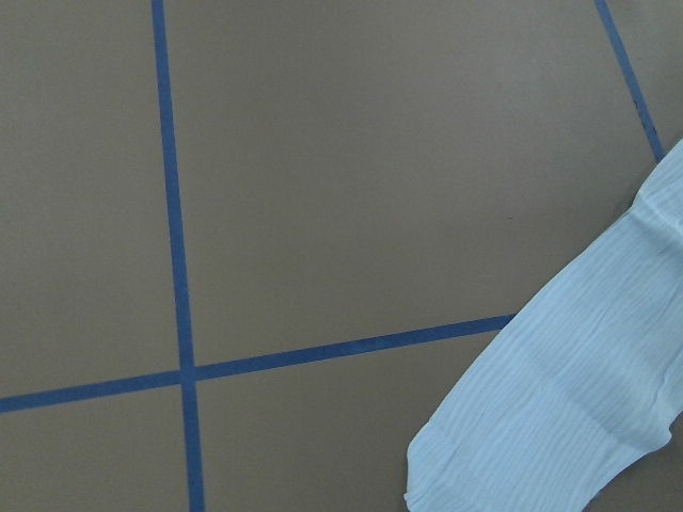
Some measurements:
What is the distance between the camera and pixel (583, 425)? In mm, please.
354
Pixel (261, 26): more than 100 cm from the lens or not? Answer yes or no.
No
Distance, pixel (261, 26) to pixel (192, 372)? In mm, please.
295
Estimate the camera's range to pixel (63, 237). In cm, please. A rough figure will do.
37
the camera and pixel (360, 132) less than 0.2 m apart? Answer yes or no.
No
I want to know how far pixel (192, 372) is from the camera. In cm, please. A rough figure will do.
35
